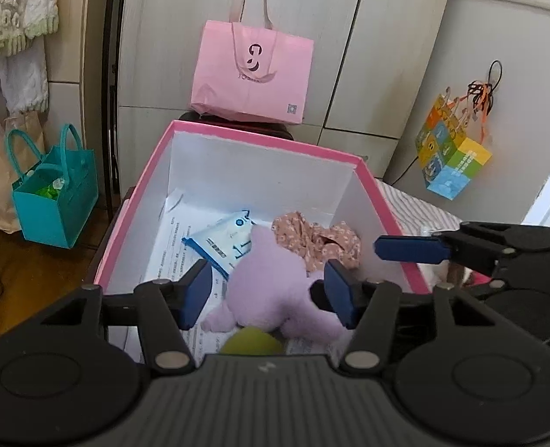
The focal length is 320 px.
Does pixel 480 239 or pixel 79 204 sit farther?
pixel 79 204

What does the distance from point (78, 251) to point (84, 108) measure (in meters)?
0.517

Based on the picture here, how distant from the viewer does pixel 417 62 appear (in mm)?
979

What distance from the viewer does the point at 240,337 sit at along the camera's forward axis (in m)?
0.225

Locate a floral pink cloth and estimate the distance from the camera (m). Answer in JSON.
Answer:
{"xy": [318, 240], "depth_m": 0.306}

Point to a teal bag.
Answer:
(53, 192)

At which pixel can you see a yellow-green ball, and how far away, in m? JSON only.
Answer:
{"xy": [251, 342], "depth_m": 0.222}

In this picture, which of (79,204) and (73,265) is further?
(73,265)

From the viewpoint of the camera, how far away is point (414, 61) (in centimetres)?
97.7

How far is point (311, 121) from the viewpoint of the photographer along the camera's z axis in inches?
42.06

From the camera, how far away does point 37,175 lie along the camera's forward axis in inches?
30.67

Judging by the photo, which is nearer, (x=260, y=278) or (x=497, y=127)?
(x=260, y=278)

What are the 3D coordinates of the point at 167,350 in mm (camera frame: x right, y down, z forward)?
(-23, 29, 65)

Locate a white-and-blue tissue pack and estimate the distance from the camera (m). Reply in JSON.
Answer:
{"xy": [225, 240], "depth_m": 0.313}

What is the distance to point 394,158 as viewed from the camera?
127.5 centimetres

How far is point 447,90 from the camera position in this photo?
0.899 metres

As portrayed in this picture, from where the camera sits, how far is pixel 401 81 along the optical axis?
1023 millimetres

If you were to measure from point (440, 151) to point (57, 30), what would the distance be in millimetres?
1269

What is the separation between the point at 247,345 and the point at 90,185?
0.943 meters

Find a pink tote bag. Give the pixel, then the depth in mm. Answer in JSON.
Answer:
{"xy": [253, 75], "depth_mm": 802}

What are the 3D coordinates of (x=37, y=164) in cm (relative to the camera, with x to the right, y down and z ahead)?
(-75.1, -16.9, 80.9)

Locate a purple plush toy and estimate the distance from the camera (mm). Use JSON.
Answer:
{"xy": [270, 292], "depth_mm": 245}

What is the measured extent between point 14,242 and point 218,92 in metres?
0.939
